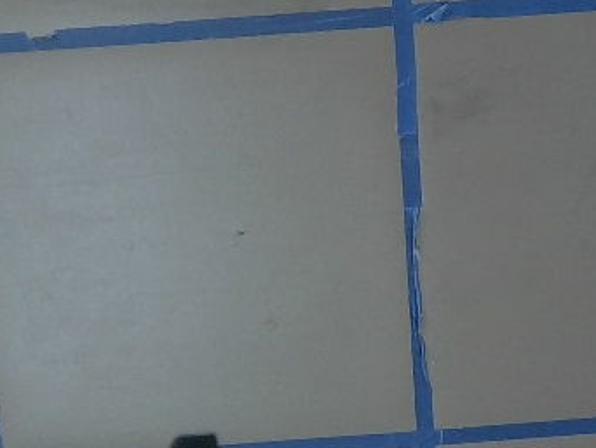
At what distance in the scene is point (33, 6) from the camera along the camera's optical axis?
0.419 metres

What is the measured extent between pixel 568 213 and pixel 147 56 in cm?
23.7

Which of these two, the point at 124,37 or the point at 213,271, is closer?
the point at 124,37

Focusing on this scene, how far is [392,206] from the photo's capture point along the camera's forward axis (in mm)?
433

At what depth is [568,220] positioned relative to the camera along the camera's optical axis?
425mm

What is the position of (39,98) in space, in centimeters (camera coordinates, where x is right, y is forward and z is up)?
(-13.3, 43.4, 6.6)

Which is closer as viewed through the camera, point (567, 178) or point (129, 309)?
point (567, 178)

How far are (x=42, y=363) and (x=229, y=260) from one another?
0.122 metres

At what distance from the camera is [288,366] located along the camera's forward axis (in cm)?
46.8

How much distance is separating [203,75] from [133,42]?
0.038m

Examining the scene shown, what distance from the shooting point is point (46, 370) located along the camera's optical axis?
19.02 inches

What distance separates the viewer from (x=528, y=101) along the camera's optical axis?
0.407 m

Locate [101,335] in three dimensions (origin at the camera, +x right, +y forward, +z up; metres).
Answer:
(-0.107, 0.473, -0.061)

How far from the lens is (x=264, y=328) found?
0.462 m

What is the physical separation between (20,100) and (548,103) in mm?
274

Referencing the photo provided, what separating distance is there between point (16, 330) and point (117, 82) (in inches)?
6.01

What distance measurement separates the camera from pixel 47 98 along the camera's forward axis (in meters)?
0.434

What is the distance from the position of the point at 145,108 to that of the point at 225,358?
0.146 metres

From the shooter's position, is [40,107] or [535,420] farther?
[535,420]

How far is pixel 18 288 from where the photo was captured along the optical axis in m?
0.469

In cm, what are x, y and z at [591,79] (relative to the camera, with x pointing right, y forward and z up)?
(15.2, 40.0, 7.5)
